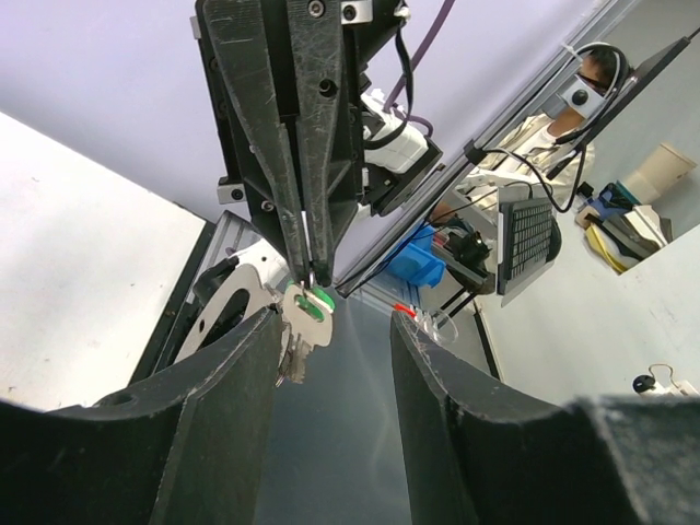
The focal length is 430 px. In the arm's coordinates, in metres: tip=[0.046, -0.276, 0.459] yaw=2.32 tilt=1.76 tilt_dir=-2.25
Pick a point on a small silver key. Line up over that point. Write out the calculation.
Small silver key: pixel (310, 333)
Where the gripper would land: (319, 330)
Offset right in the image ≈ -0.001 m
Offset up in the image ≈ 0.001 m
Image right, in the arm's axes = (cos(yaw), sin(yaw)) = (cos(2.32), sin(2.32)) = (-0.681, 0.732)
Image up, in the arm's axes = (-sin(yaw), cos(yaw)) = (-0.732, -0.681)
Move = offset right × image right + offset up × image up = -0.001 × (-0.681, 0.732) + 0.001 × (-0.732, -0.681) = (0.000, -0.001) m
New position = tip + move = (0.046, -0.276) + (0.000, -0.001) = (0.046, -0.277) m
Length of the move = √(0.000² + (-0.001)²) = 0.001 m
Lined up to begin with (within 0.02 m)? 0.001 < 0.02, so yes
